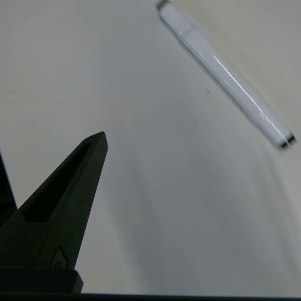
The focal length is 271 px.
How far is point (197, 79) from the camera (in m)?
0.235
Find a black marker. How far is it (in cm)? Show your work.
Position in the image: (224, 72)
Edges: (216, 81), (231, 67)
Apparent span = √((231 − 216)² + (81 − 67)²) = 21 px
True span ≈ 1.7 cm
Distance = focal length × true span / apparent span = 271 × 1.7 / 21 = 21.9 cm
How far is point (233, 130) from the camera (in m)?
0.227
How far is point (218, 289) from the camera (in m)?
0.213
